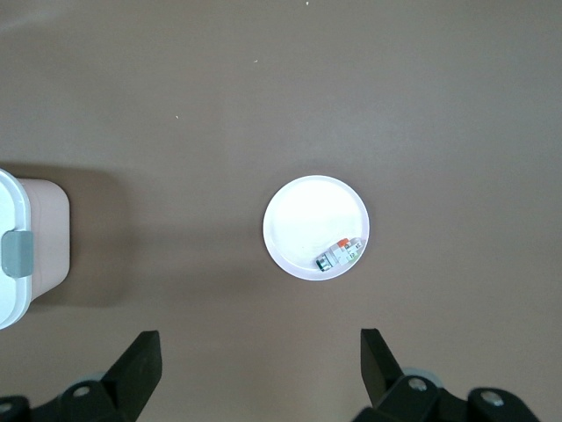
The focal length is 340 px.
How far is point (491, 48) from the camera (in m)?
0.567
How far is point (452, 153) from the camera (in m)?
0.587
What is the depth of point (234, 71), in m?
0.583
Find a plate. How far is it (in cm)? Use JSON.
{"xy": [314, 211], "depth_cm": 60.2}
